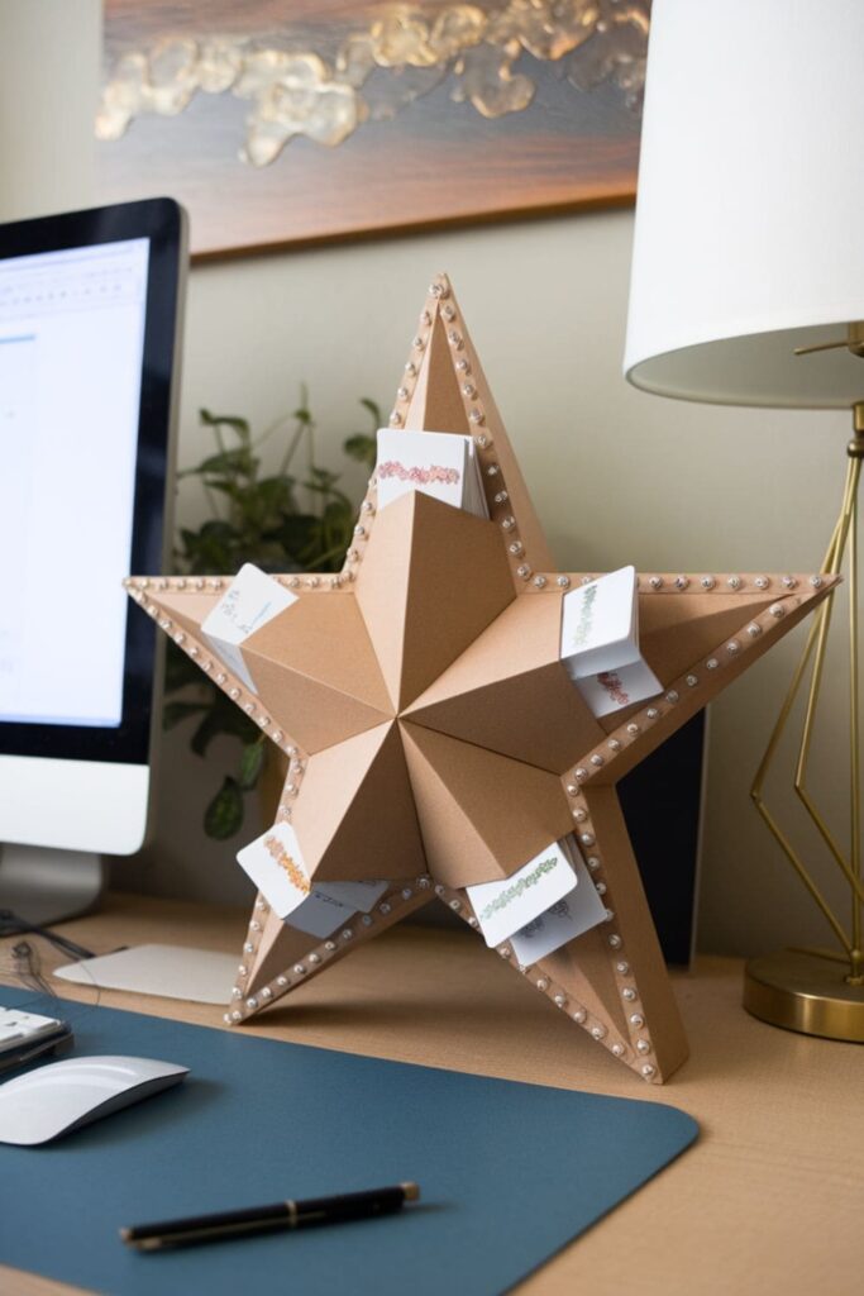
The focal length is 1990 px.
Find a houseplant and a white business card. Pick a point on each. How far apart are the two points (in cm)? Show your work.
Houseplant: at (268, 541), depth ≈ 145.9 cm
White business card: at (244, 615), depth ≈ 113.2 cm
Difference in the image plane ≈ 6.1 cm
Depth difference = 145.9 - 113.2 = 32.7 cm
Distance = sqrt(difference in the image plane^2 + depth difference^2) = sqrt(6.1^2 + 32.7^2) = 33.3 cm
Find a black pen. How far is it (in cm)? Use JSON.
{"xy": [268, 1218], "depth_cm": 86.8}
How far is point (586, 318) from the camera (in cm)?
140.4
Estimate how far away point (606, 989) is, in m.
1.067
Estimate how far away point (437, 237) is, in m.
1.467
